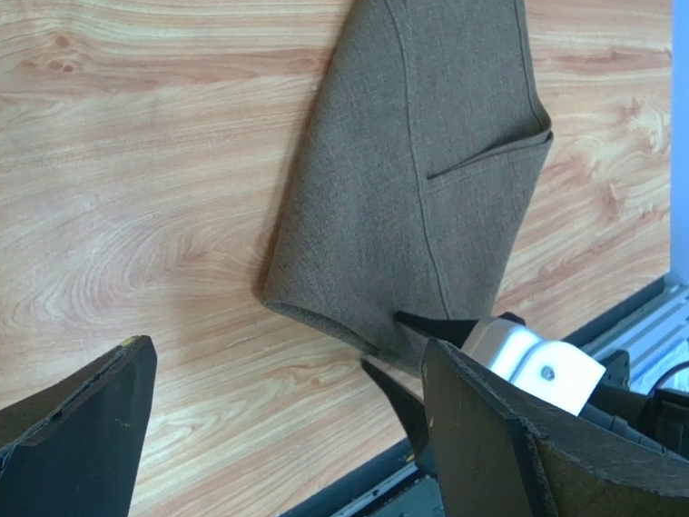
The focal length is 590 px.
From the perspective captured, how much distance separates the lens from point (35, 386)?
0.252 m

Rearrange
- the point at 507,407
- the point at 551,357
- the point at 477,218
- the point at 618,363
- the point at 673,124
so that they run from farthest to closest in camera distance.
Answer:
the point at 673,124 > the point at 618,363 > the point at 477,218 > the point at 551,357 > the point at 507,407

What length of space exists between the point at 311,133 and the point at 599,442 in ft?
0.945

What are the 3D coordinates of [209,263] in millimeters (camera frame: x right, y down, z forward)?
(-73, 3, 310)

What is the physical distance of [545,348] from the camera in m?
0.227

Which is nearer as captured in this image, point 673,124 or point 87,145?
point 87,145

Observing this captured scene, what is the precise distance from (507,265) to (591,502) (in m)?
0.455

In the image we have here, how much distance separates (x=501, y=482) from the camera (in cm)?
9.5

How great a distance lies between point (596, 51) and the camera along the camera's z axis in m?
0.585

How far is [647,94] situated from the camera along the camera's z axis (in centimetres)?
67.1

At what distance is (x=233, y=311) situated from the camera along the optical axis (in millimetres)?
323

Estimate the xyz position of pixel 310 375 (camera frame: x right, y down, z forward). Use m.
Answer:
(-0.023, 0.073, 0.366)

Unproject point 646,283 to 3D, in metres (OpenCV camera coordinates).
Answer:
(0.350, 0.029, 0.719)

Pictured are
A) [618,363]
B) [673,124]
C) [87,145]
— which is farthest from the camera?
[673,124]

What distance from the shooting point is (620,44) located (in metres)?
0.616

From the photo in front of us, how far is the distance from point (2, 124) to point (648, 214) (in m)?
0.677

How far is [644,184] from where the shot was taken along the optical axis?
2.262 ft

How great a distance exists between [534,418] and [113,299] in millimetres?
228

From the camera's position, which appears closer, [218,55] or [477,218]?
[218,55]

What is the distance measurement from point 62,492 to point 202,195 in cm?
23.2

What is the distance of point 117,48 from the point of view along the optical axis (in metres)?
0.267

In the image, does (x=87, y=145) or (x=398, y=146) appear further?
(x=398, y=146)

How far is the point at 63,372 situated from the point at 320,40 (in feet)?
0.764
